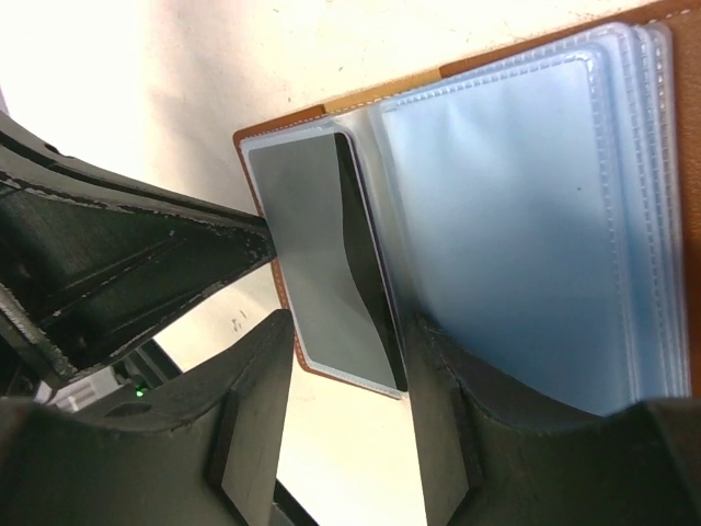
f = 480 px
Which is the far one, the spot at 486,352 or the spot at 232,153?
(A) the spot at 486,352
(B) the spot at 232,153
B
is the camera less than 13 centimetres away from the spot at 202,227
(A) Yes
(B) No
B
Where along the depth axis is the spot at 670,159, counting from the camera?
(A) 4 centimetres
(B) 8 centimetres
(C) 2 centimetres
B
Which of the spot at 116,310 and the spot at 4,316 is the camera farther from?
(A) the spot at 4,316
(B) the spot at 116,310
B
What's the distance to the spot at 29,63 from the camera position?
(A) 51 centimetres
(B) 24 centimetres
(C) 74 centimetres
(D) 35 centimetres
D
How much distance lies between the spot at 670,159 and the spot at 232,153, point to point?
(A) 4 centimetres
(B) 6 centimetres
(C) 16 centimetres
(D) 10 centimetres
C
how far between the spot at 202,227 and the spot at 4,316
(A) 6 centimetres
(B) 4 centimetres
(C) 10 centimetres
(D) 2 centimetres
A
